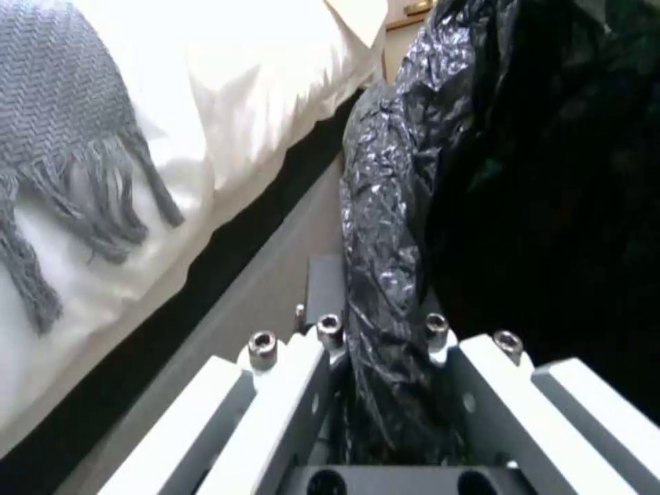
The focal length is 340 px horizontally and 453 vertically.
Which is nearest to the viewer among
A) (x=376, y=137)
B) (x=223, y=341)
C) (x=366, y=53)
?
(x=376, y=137)

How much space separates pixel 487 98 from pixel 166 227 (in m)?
0.347

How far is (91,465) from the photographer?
374 millimetres

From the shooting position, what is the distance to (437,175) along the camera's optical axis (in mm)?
121

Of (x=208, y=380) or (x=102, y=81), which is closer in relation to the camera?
(x=208, y=380)

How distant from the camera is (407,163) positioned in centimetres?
11.7

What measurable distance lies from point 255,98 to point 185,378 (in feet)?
1.110

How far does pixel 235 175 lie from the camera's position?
1.662 feet

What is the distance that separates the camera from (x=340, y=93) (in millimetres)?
963

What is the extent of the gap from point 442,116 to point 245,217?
539 mm

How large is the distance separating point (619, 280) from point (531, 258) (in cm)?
4.6

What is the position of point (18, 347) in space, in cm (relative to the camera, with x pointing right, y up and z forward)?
(-23.2, -5.7, 24.9)

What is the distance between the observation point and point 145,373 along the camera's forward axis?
43.5cm

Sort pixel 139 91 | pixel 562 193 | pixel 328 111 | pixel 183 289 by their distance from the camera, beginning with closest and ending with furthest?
pixel 562 193, pixel 139 91, pixel 183 289, pixel 328 111

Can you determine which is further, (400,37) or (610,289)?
(400,37)

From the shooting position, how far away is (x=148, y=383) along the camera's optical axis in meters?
0.440

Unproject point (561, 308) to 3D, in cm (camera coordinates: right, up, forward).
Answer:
(14.4, -2.9, 20.6)

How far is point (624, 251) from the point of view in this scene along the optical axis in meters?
0.184

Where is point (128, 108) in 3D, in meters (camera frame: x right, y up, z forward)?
(-0.206, 0.106, 0.343)

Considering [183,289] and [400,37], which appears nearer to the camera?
[183,289]

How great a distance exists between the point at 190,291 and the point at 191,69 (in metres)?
0.234

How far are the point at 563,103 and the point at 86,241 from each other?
361 millimetres

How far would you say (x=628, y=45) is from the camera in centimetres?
14.0
